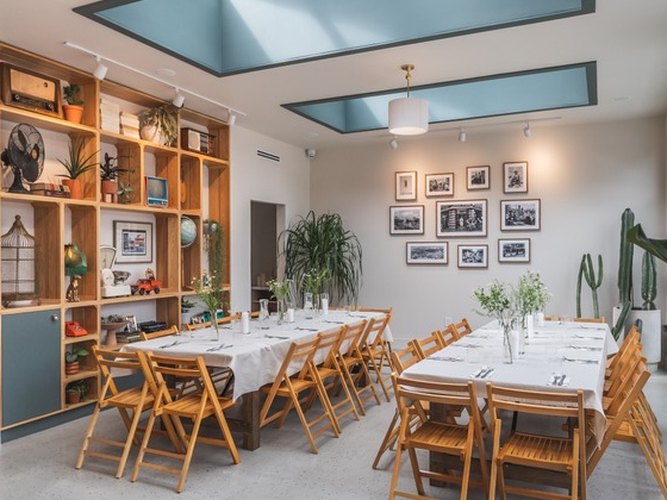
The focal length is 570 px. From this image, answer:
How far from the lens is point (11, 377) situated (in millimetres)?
4587

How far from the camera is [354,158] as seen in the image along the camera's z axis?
860 cm

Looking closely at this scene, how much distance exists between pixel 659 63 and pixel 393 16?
8.12 ft

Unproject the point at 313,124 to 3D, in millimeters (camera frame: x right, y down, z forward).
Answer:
(-243, -1579, 7200)

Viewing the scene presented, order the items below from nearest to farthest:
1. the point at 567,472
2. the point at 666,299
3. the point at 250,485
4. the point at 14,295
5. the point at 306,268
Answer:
the point at 567,472, the point at 250,485, the point at 14,295, the point at 666,299, the point at 306,268

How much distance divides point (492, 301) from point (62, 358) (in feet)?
11.9

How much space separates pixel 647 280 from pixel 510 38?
3720mm

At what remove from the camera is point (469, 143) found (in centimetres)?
782

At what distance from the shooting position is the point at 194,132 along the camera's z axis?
21.3 ft

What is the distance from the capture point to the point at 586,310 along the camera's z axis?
7213 millimetres

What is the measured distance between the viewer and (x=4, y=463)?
4091 millimetres

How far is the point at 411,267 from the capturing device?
8.23 m

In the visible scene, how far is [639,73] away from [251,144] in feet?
15.1

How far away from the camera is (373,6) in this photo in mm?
4420

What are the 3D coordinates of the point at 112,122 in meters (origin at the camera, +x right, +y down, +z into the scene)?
(-2.09, -1.21, 5.51)

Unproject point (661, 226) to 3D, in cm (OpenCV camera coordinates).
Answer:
(400, -28, 681)

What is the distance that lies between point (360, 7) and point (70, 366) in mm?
3892

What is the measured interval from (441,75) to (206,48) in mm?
2121

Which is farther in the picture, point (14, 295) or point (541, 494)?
point (14, 295)

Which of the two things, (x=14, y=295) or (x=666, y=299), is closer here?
(x=14, y=295)

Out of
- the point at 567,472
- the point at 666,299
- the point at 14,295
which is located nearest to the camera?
the point at 567,472

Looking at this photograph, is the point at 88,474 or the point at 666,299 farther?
the point at 666,299

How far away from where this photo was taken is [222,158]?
7.06 meters
